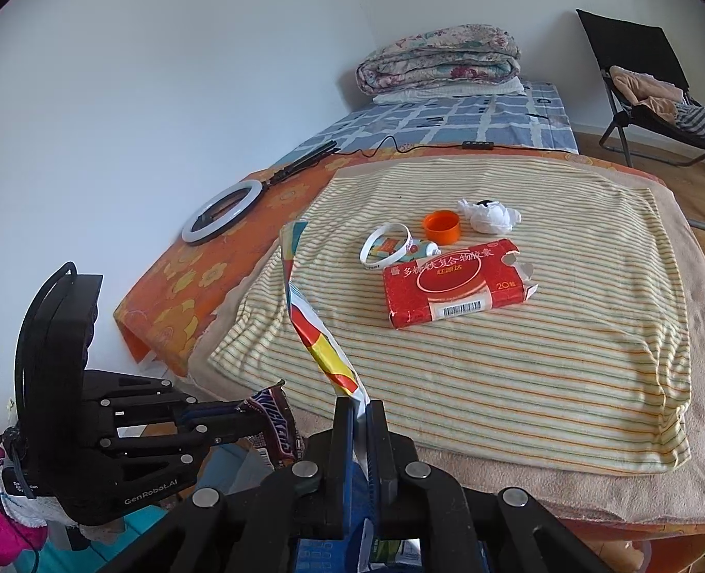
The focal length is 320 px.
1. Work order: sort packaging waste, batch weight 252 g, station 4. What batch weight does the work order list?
The work order lists a batch weight of 252 g.
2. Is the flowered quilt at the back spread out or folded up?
Folded up
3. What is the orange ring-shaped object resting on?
It is resting on a pale striped cloth.
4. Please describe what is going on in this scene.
Black robot grippers are holding wrappers in front of a cloth-covered surface in a room with pale walls. A few small items lie on the cloth, with a ring-shaped light off to the left. Bedding and a black folding chair are in the background.
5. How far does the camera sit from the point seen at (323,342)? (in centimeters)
I'd estimate 12.4 cm.
